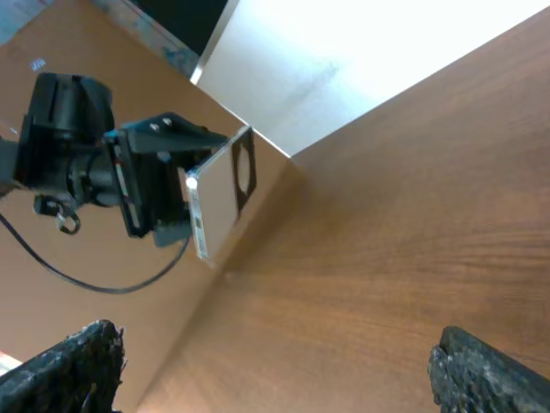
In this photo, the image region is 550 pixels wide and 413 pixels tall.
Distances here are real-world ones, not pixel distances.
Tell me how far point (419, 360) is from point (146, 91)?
0.991m

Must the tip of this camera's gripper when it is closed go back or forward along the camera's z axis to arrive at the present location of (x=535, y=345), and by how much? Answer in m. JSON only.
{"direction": "forward", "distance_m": 0.151}

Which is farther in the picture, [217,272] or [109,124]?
[217,272]

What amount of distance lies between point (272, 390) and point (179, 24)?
0.922 meters

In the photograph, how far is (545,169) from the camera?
1.066 ft

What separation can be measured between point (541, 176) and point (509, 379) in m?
0.329

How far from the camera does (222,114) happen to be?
1127 millimetres

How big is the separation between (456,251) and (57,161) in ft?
1.283

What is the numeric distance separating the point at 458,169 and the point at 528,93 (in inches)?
4.26

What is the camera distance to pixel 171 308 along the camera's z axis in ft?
3.215

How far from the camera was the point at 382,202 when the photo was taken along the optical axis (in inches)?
20.67

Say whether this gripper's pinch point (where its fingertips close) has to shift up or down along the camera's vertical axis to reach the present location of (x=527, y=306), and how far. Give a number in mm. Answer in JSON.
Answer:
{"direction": "down", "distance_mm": 38}

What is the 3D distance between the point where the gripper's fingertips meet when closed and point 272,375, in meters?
0.436

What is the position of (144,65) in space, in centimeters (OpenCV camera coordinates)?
(-37.0, -40.0, 106.1)

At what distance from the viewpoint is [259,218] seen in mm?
997

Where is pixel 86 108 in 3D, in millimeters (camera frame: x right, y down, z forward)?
(-190, -99, 376)

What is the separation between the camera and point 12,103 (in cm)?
91.6

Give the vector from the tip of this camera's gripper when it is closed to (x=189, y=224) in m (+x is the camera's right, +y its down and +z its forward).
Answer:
(-0.081, -0.018, 0.255)

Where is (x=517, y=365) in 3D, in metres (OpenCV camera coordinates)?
(0.047, 0.030, 0.070)

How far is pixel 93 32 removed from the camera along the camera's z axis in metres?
1.022

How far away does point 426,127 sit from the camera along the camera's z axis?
1.791 feet

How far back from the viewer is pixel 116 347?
9.4 cm

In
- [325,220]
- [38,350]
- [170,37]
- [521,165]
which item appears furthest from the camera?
[170,37]

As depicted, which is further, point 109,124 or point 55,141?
point 109,124

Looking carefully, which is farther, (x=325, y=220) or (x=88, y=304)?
(x=88, y=304)

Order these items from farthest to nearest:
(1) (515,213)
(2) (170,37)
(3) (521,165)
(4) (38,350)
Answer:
1. (2) (170,37)
2. (4) (38,350)
3. (3) (521,165)
4. (1) (515,213)

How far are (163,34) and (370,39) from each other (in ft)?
2.212
